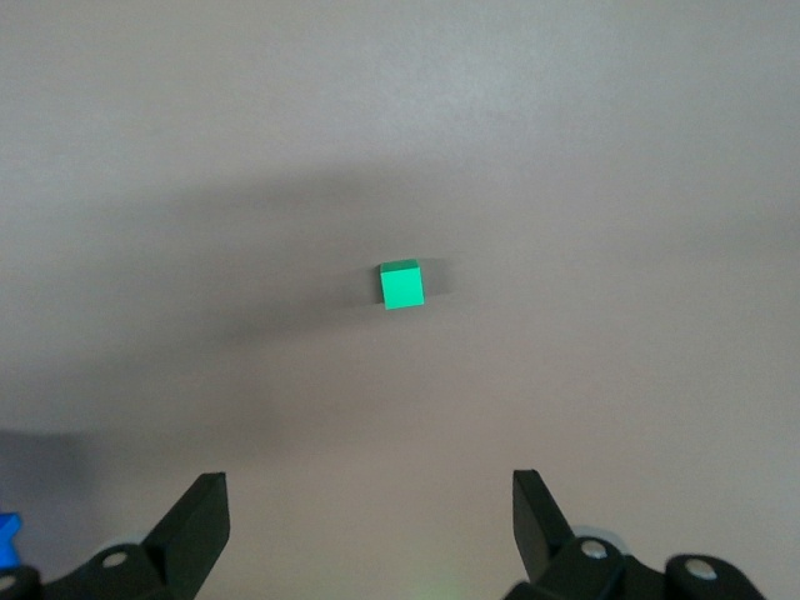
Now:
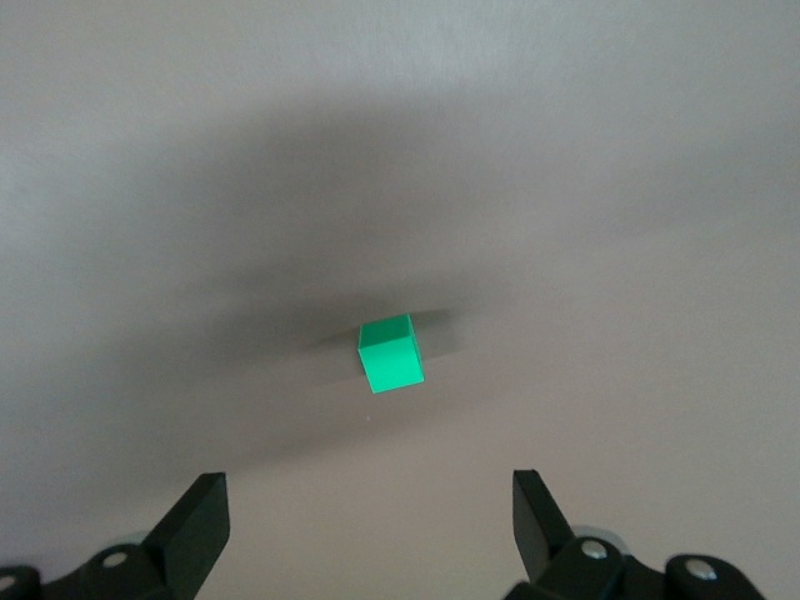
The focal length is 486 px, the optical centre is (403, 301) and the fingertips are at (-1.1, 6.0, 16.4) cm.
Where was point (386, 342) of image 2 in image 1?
[399, 270]
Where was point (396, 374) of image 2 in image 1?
[406, 294]
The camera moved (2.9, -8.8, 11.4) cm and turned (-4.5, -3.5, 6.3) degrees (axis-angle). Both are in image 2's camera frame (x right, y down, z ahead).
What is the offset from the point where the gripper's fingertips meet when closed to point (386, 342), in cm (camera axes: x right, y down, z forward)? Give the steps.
Match in image 1: (399, 270)
Lens distortion: small
With the camera's turn undone = (399, 270) rotated by (4.5, 3.5, -6.3) degrees = (423, 230)
Disparity in y = 230 - 342 = -112 px
Pixels from centre = 230 - 301 = -71 px
Depth = (focal length * move down - pixels from centre * move ahead) / disparity = (486 * (-8.8) - (-71) * 11.4) / (-112) = (-4276.8 - (-809.4)) / (-112) = -3467.4 / (-112) = 31.0 cm
Right of the camera = (x - centre x) * depth / focal length = (386 - 403) * 31.0 / 486 = -1.1 cm
Down from the camera = (y - centre y) * depth / focal length = (342 - 301) * 31.0 / 486 = 2.6 cm
Offset = (right, down, depth) - fingertips = (-1.1, 2.6, 31.0) - (-1.1, 6.0, 16.4) = (0.0, -3.4, 14.6) cm
Would closing now pinch that exact spot? no
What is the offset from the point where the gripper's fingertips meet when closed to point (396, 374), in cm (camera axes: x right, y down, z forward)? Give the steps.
Match in image 1: (406, 294)
Lens distortion: small
With the camera's turn undone = (406, 294) rotated by (4.5, 3.5, -6.3) degrees = (433, 254)
Disparity in y = 254 - 374 = -120 px
Pixels from centre = 254 - 301 = -47 px
Depth = (focal length * move down - pixels from centre * move ahead) / disparity = (486 * (-8.8) - (-47) * 11.4) / (-120) = (-4276.8 - (-535.8)) / (-120) = -3741 / (-120) = 31.2 cm
Right of the camera = (x - centre x) * depth / focal length = (396 - 403) * 31.2 / 486 = -0.4 cm
Down from the camera = (y - centre y) * depth / focal length = (374 - 301) * 31.2 / 486 = 4.7 cm
Offset = (right, down, depth) - fingertips = (-0.4, 4.7, 31.2) - (-1.1, 6.0, 16.4) = (0.7, -1.3, 14.8) cm
Would closing now pinch that exact spot? no
